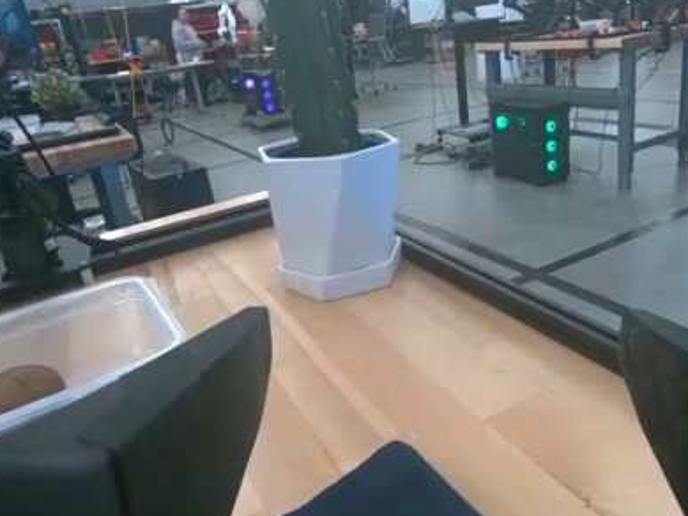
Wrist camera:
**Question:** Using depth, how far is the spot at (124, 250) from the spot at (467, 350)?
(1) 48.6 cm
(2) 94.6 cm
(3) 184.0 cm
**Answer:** (1)

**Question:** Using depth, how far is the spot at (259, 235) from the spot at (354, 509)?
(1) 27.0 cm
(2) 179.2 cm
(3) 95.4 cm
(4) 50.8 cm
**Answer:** (4)

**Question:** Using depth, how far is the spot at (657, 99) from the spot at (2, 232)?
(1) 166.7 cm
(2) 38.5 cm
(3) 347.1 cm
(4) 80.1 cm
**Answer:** (3)

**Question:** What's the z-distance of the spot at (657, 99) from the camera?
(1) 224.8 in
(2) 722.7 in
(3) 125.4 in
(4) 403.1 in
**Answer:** (3)

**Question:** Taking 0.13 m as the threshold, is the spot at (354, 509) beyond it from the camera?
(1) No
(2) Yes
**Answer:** (2)

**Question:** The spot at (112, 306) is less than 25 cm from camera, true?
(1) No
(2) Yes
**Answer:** (1)

